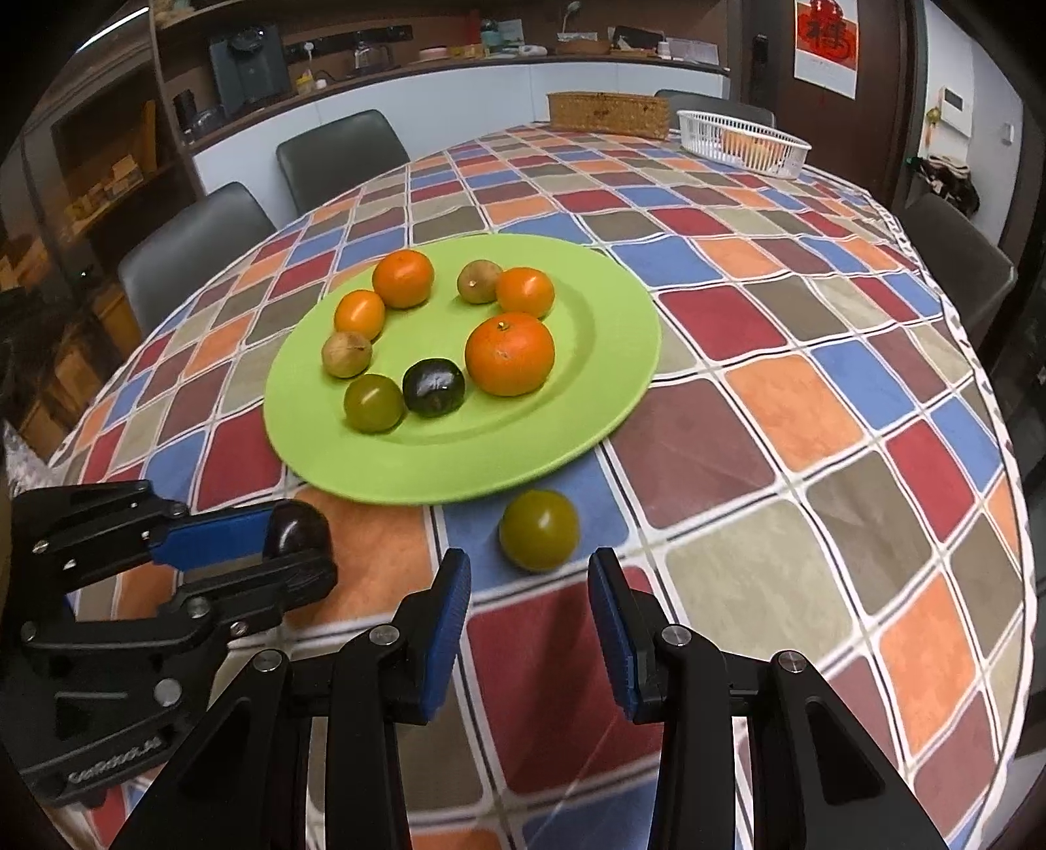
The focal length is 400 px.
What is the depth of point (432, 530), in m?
0.15
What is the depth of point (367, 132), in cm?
81.1
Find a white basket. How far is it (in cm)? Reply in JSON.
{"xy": [707, 135], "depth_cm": 48.3}
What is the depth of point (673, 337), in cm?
21.2
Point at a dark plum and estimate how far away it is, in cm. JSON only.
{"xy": [296, 527], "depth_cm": 11.2}
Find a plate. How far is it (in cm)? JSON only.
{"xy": [608, 367], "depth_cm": 17.9}
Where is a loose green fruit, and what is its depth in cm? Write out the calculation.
Position in the image: (540, 530)
Opposite edges: (539, 489), (539, 573)
Span in pixels = 573 - 489 = 84 px
Physical span ≈ 2.9 cm
Distance = focal length * physical span / span in pixels = 400 * 2.9 / 84 = 13.8 cm
